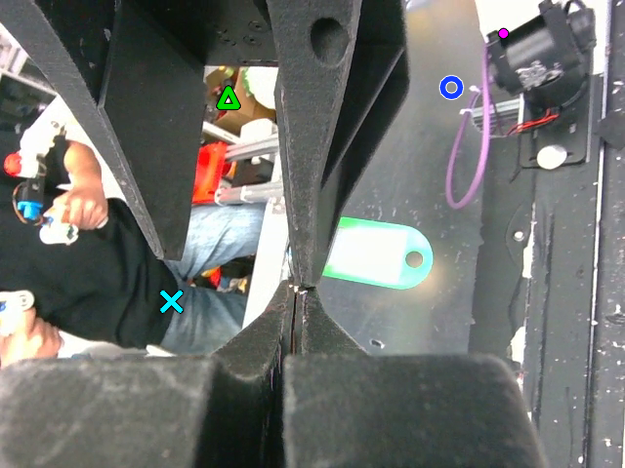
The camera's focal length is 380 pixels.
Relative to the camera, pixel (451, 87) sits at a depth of 0.58 meters.
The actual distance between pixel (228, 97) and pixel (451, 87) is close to 1.67 meters.
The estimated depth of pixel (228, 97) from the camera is 2.02 meters.
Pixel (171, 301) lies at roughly 1.05 meters from the camera.
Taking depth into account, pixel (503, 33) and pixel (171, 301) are 0.97 meters apart.
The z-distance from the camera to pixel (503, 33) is 0.37 meters.
